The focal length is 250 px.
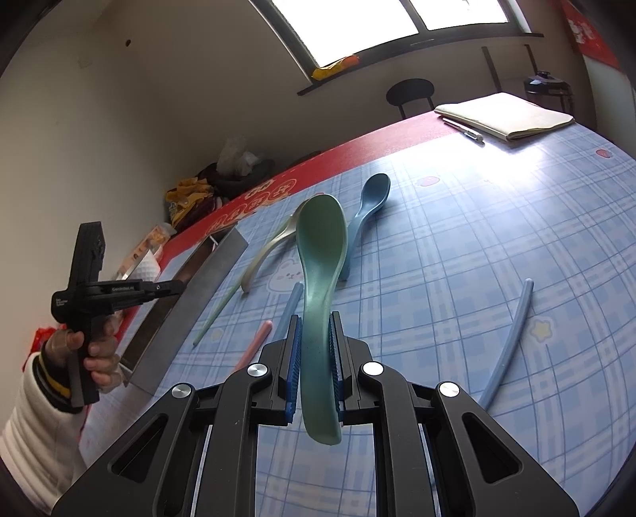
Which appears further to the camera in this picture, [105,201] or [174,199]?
[174,199]

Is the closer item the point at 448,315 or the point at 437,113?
the point at 448,315

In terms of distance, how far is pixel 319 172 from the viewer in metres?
0.46

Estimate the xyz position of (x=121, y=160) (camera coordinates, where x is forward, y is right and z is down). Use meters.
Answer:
(0.858, -0.952, -0.518)

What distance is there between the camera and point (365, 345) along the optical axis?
0.306 ft

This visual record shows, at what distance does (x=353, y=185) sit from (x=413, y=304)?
233mm

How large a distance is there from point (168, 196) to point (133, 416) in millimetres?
1135

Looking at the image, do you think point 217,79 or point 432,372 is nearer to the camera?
point 432,372

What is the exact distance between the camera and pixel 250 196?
24.30 inches

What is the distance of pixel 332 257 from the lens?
141 millimetres

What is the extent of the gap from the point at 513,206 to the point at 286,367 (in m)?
0.22

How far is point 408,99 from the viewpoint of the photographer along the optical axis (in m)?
0.90

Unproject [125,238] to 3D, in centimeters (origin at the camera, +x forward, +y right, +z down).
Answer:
(85.7, -83.8, -12.0)

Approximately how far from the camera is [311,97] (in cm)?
103.9

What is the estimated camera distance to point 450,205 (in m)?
0.20

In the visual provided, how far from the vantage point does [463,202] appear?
0.20 meters

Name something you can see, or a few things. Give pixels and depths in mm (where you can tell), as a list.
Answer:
- green spoon (322, 247): 146 mm
- pen (463, 129): 288 mm
- folded beige notebook (505, 115)

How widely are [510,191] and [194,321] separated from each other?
39.2 centimetres
